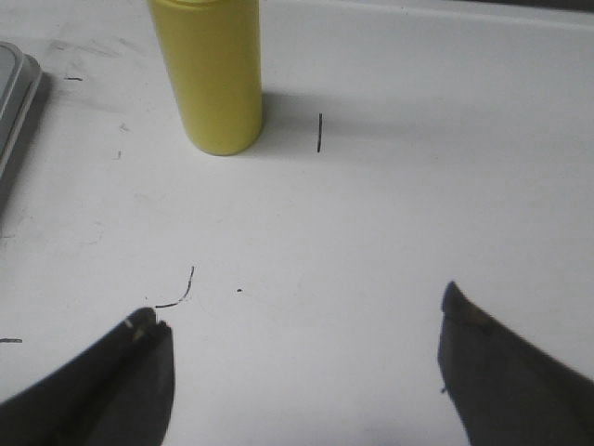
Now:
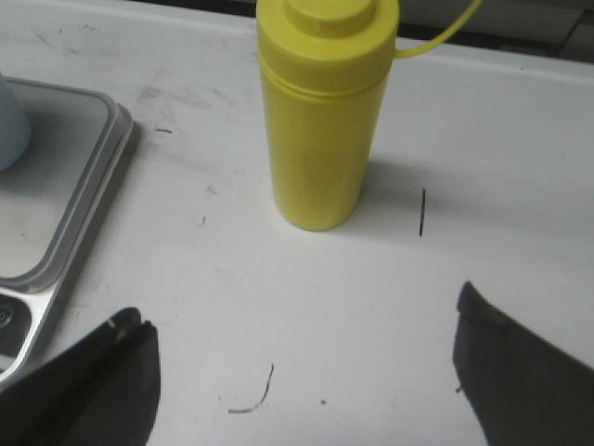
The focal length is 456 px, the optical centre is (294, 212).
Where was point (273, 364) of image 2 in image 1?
[193, 266]
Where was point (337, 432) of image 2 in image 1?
[253, 313]
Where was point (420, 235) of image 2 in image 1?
[318, 152]
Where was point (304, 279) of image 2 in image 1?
[217, 195]
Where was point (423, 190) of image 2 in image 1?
[320, 114]
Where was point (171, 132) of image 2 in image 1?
[81, 79]
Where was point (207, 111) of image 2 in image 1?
[115, 59]
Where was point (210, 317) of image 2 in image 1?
[132, 235]
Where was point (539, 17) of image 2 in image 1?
out of view
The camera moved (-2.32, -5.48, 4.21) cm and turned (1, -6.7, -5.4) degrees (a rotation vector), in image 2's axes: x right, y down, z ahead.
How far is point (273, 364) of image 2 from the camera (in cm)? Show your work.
Same point in image 1: (193, 266)
Lens distortion: small
Without the rotation = (193, 266) rotated by (-1, 6.7, 5.4) degrees = (243, 266)
Shift in y = 266 − 364 = -98 px
Pixels from centre = 266 − 212 = 54 px
Depth = (focal length × move down − pixels from centre × move ahead) / shift = (456 × (-5.48) − 54 × 4.21) / (-98) = (-2498.88 − 227.34) / (-98) = -2726.22 / (-98) = 27.8 cm
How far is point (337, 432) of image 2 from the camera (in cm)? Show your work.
Same point in image 1: (253, 313)
Lens distortion: small
Without the rotation = (253, 313) rotated by (-1, 6.7, 5.4) degrees = (297, 319)
Shift in y = 319 − 432 = -113 px
Pixels from centre = 319 − 212 = 107 px
Depth = (focal length × move down − pixels from centre × move ahead) / shift = (456 × (-5.48) − 107 × 4.21) / (-113) = (-2498.88 − 450.47) / (-113) = -2949.35 / (-113) = 26.1 cm
